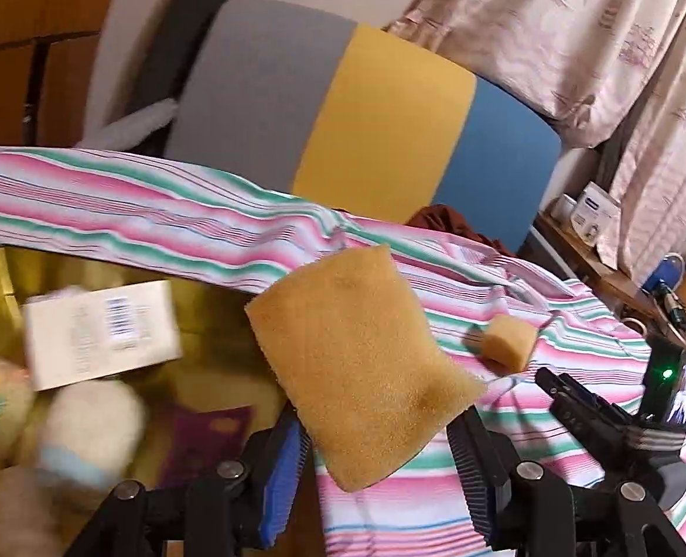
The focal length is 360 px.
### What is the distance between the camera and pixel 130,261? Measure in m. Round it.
0.30 m.

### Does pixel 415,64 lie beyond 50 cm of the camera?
Yes.

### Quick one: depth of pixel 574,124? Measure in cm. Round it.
93 cm.

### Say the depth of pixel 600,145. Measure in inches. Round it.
47 in.

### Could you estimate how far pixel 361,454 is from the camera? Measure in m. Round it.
0.10 m.

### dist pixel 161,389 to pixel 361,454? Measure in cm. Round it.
18 cm.

